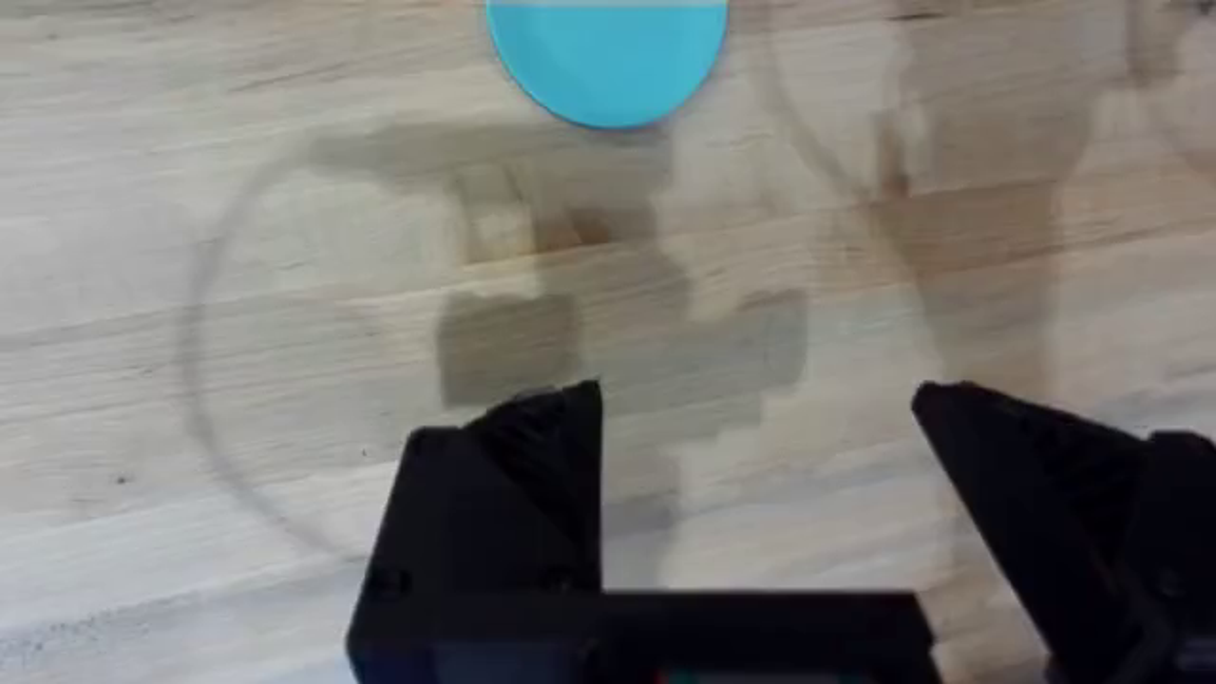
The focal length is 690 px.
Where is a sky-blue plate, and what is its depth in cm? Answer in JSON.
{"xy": [608, 56], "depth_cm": 32.8}
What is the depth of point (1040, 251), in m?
0.39
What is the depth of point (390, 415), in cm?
34.5
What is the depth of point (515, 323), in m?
0.35
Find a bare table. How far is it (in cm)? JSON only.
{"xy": [227, 227], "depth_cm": 31.7}
